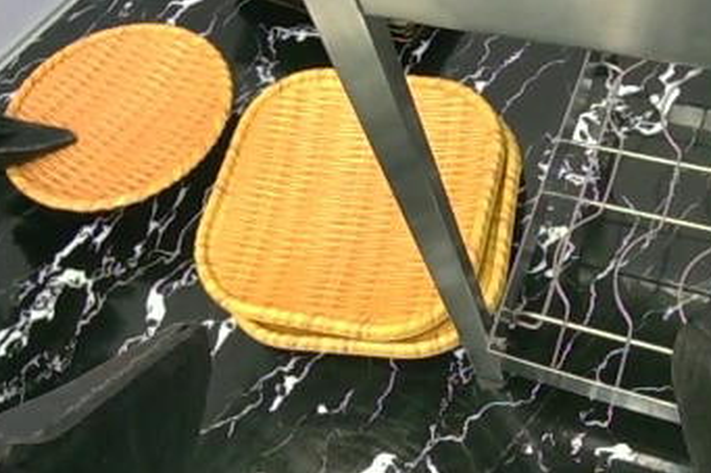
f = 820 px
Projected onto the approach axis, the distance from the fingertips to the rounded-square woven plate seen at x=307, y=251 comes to 27.6 cm.
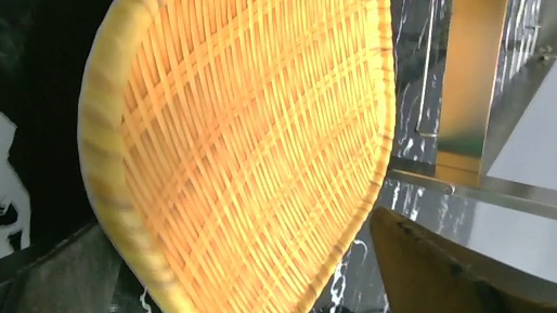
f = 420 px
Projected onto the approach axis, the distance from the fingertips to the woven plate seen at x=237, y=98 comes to 5.4 cm.
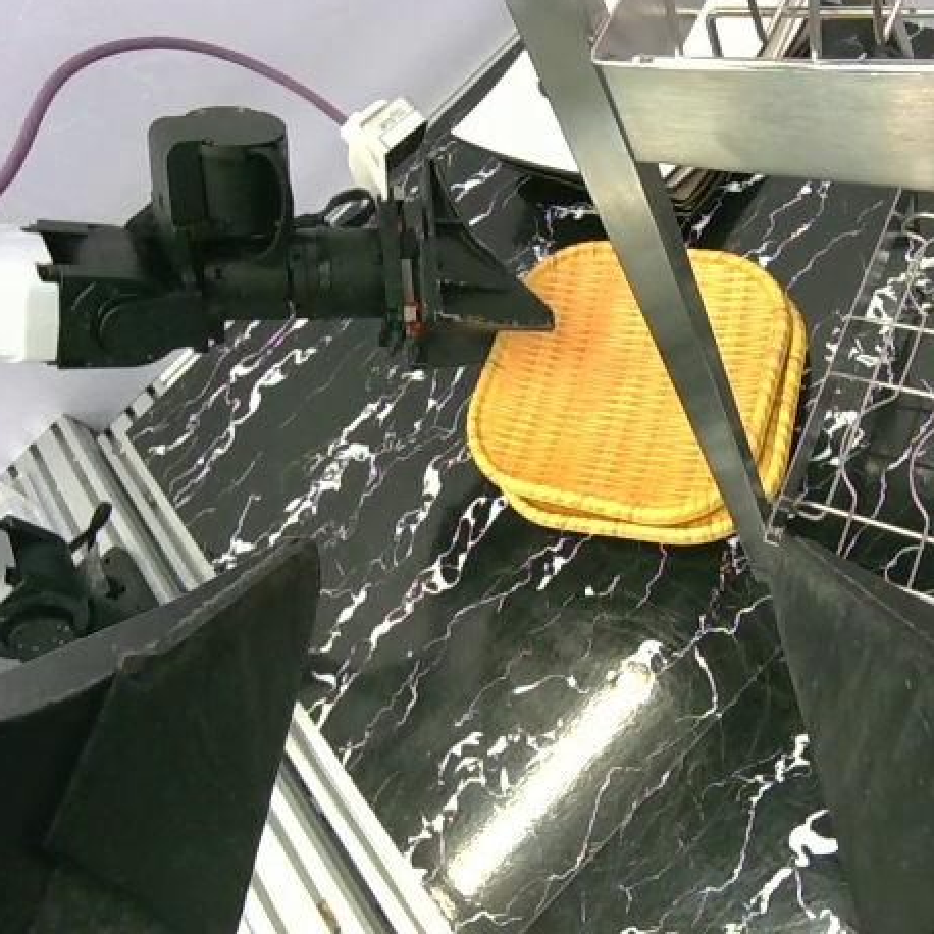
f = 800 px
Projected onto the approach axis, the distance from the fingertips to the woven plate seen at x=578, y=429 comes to 28.4 cm.
